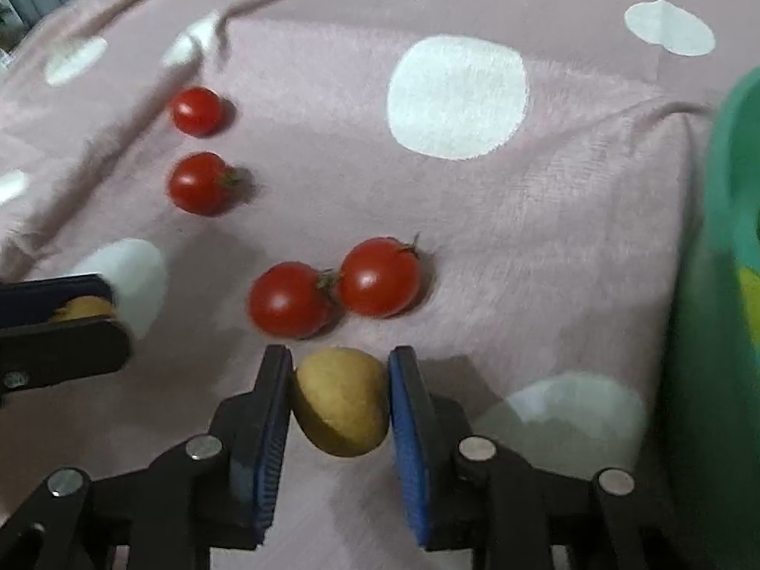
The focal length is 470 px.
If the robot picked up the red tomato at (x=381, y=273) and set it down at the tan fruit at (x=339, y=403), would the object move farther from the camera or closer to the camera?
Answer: Closer
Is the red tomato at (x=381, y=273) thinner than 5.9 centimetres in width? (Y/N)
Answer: Y
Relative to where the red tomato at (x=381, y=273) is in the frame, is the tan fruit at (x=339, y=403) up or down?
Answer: Down
